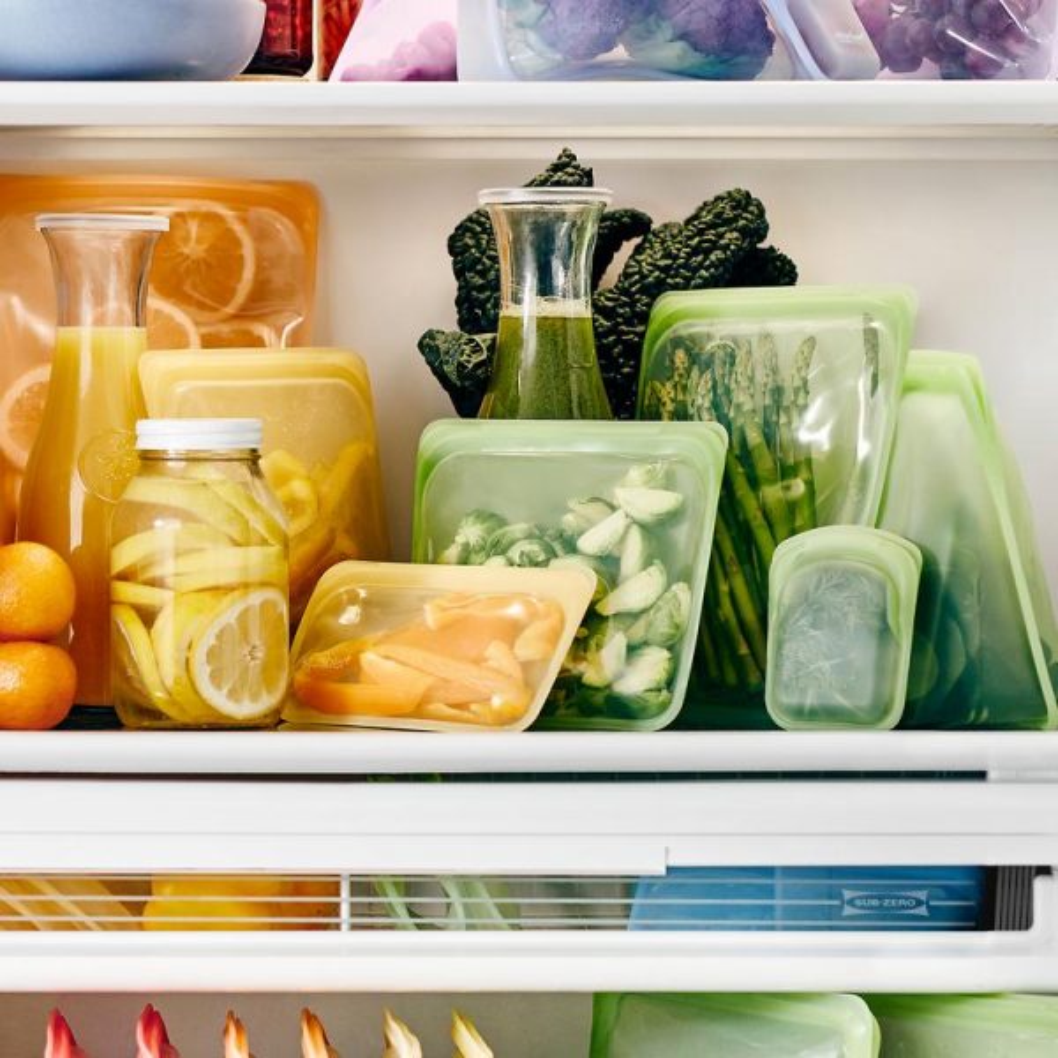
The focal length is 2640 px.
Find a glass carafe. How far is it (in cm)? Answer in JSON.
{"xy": [89, 415], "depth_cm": 156.9}
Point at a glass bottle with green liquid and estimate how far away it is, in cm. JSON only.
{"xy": [545, 304], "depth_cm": 155.7}
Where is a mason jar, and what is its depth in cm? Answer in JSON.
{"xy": [198, 582], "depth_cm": 146.1}
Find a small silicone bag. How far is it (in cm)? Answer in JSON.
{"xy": [970, 558], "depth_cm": 151.8}
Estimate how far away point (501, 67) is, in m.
1.490
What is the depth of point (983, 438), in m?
1.530
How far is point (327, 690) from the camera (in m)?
1.499
